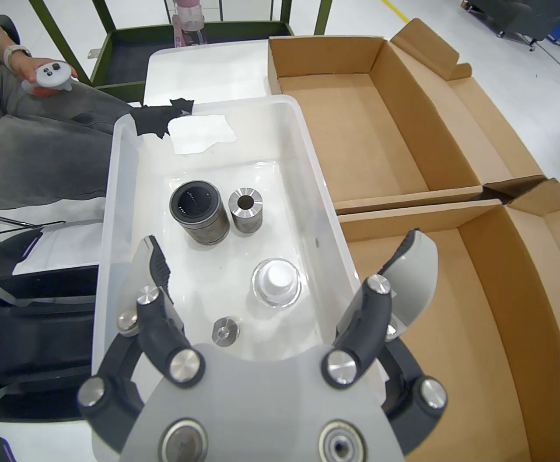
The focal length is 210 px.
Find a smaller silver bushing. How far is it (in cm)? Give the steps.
Location: (246, 201)
Edge pixels: (229, 210), (262, 210)
Span in pixels = 262 - 229 = 33 px
True span ≈ 3.6 cm
Distance from the camera = focal length * true span / span in pixels = 210 * 3.6 / 33 = 22.9 cm
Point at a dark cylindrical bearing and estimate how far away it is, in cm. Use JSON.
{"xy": [195, 204], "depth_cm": 24.7}
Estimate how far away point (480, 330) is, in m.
0.233
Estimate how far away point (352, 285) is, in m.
0.158
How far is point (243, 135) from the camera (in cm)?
26.7
